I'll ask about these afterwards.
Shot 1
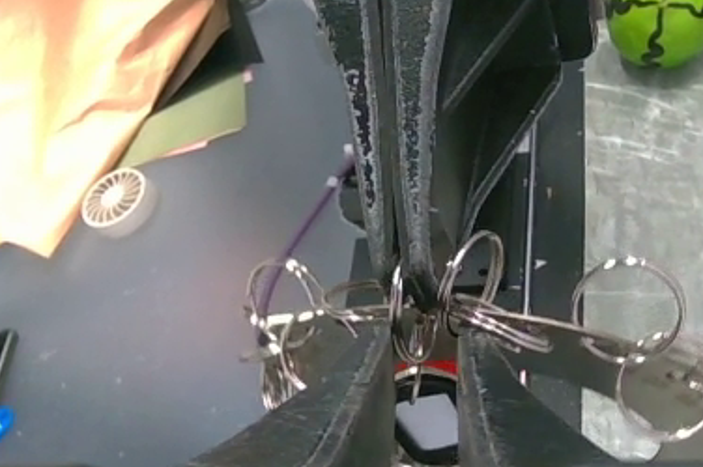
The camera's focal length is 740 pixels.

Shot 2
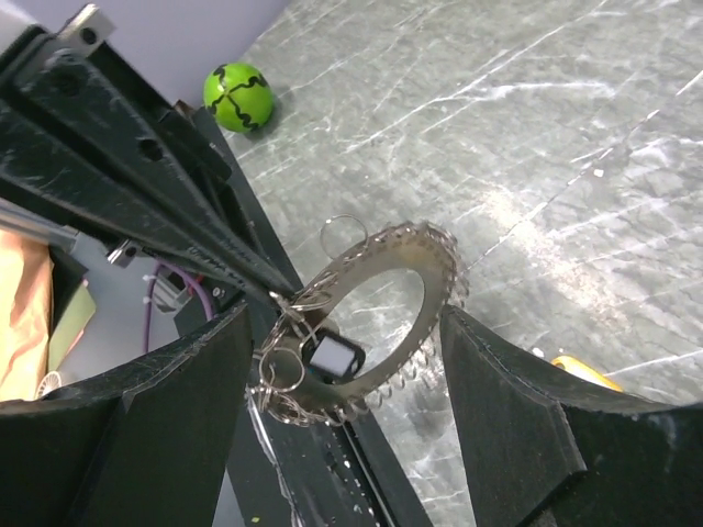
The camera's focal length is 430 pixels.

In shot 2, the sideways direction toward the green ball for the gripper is left.
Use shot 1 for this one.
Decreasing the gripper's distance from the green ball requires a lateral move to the right.
